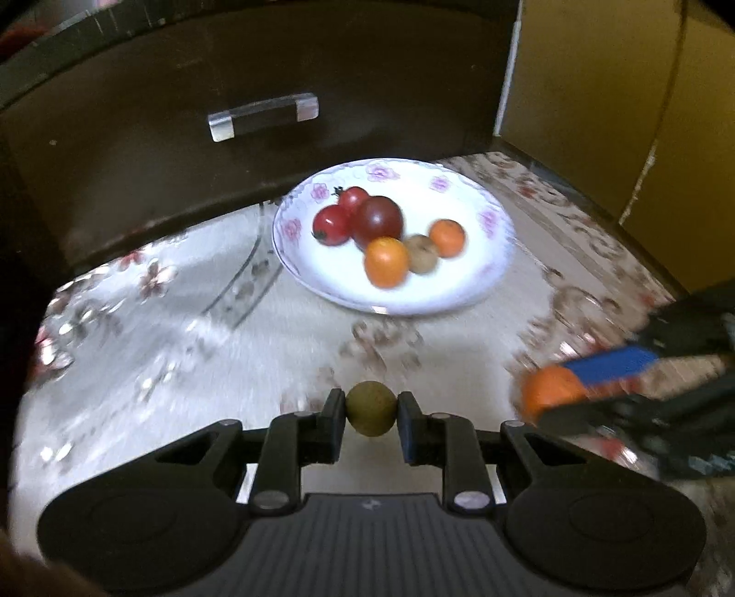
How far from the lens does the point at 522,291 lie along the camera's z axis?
0.814 feet

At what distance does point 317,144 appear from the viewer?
287 millimetres

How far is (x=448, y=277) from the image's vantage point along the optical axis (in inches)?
9.67

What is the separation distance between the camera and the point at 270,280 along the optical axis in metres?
0.250

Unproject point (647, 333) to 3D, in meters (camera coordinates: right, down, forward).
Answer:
(0.144, 0.008, 0.134)

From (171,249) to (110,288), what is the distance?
2.66 inches

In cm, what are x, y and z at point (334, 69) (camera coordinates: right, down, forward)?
(-3.1, -21.3, 23.4)

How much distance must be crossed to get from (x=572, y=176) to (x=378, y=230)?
0.721 meters

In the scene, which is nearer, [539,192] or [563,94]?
[539,192]

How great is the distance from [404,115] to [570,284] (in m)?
0.225

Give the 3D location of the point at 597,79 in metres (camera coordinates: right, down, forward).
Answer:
(0.496, -0.522, 0.480)

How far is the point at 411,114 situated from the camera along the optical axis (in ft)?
0.986

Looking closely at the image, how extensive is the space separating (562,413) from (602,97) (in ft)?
2.496

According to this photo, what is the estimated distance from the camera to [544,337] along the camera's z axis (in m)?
0.222

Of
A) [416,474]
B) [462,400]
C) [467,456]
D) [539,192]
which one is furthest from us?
[539,192]

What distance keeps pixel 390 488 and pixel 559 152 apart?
2.808 feet

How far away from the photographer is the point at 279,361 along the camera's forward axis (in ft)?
0.689

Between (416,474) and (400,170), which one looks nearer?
(416,474)

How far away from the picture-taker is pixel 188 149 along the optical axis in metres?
0.232

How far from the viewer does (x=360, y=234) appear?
238 mm

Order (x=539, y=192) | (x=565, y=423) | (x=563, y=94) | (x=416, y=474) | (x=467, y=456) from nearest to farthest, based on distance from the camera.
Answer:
(x=467, y=456) → (x=565, y=423) → (x=416, y=474) → (x=539, y=192) → (x=563, y=94)

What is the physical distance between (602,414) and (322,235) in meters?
0.213
